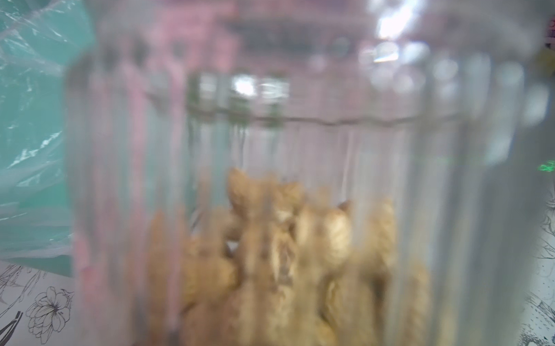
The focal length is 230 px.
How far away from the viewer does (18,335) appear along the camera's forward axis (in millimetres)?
272

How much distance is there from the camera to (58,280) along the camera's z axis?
30.6cm

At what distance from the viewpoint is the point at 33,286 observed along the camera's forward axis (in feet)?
1.00

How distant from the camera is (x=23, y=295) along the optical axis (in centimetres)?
29.8

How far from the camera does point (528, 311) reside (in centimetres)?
25.3

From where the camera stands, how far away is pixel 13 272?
12.46 inches

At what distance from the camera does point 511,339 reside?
248 millimetres

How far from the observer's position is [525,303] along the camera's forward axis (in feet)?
0.85
